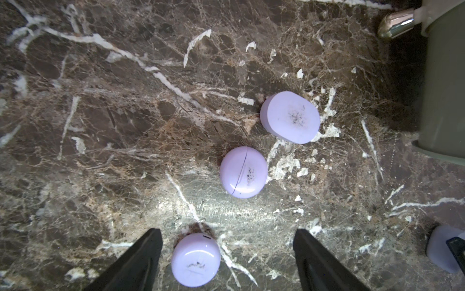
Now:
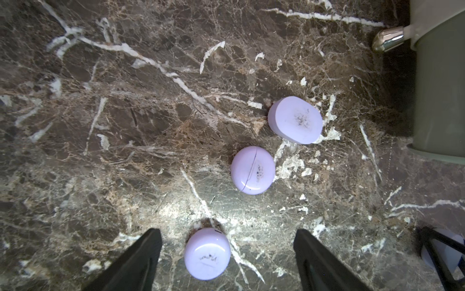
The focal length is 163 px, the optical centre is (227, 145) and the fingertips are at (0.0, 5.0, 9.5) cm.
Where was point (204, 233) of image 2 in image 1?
[192, 239]
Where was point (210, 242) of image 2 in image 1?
[199, 248]
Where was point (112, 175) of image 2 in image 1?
[91, 180]
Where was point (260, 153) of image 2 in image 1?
[251, 154]
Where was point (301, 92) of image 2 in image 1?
[298, 85]
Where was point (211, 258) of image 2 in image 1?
[199, 266]
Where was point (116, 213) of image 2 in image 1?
[98, 219]
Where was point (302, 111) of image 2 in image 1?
[297, 108]
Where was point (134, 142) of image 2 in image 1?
[113, 145]
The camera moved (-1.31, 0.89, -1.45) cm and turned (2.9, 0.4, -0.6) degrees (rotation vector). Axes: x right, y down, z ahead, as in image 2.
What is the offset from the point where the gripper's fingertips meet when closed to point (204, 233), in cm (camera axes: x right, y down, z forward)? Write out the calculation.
In image 1: (192, 239)
Lens distortion: small
With the camera's turn undone = (192, 239) rotated by (-2.9, -0.4, 0.6) degrees = (189, 250)
Disparity in y = 250 - 233 = 17 px
Pixels from centre = 250 - 145 = 105 px
Depth = (focal length * move down - pixels from centre * move ahead) / disparity = (163 * 0.89 - 105 * (-1.45)) / 17 = (145.07 - (-152.25)) / 17 = 297.32 / 17 = 17.5 cm
Right of the camera ~ -2.5 cm
Down from the camera ~ 8.9 cm
From the fingertips = (right, down, depth) - fingertips = (-2.5, 8.9, 17.5) - (0.0, 5.0, 9.5) = (-2.5, 3.9, 8.0) cm
Would the fingertips close on that exact spot? no
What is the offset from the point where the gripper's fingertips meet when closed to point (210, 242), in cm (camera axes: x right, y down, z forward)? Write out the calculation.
In image 1: (199, 248)
Lens distortion: small
With the camera's turn undone = (199, 248) rotated by (-2.9, -0.4, 0.6) degrees = (196, 260)
Disparity in y = 260 - 242 = 18 px
Pixels from centre = 260 - 145 = 115 px
Depth = (focal length * move down - pixels from centre * move ahead) / disparity = (163 * 0.89 - 115 * (-1.45)) / 18 = (145.07 - (-166.75)) / 18 = 311.82 / 18 = 17.3 cm
Right of the camera ~ -1.8 cm
Down from the camera ~ 9.6 cm
From the fingertips = (right, down, depth) - fingertips = (-1.8, 9.6, 17.3) - (0.0, 5.0, 9.5) = (-1.8, 4.6, 7.8) cm
Would the fingertips close on that exact spot? no
